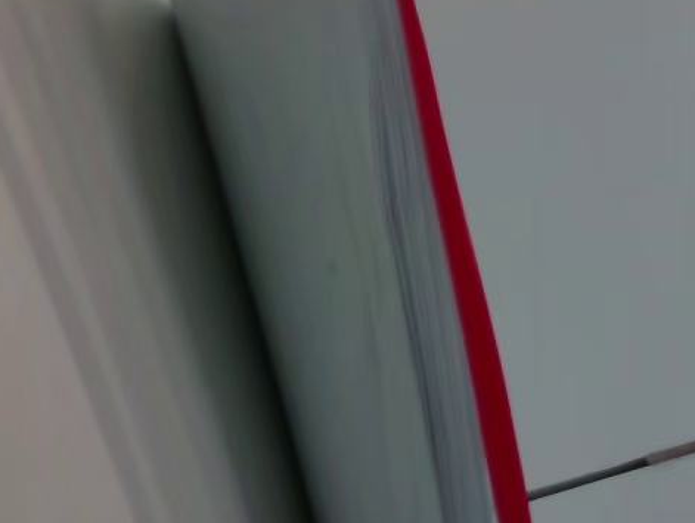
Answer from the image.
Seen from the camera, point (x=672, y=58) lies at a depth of 42 cm.
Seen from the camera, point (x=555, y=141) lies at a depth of 40 cm.
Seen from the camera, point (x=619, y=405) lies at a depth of 39 cm.
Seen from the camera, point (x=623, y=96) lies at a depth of 41 cm.
